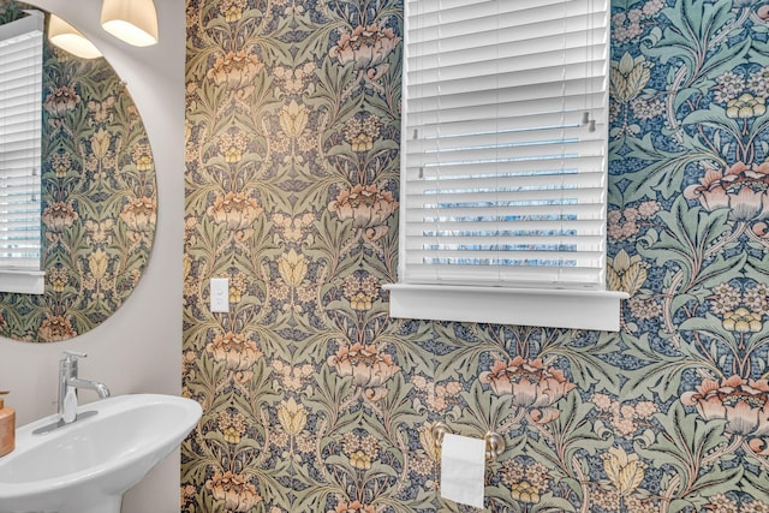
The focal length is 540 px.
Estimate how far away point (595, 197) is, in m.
1.306
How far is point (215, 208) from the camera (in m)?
1.795
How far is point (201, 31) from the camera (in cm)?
183.3
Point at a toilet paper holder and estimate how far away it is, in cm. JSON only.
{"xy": [488, 437], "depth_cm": 140.0}
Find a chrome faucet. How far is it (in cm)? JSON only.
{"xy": [72, 386], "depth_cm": 142.3}
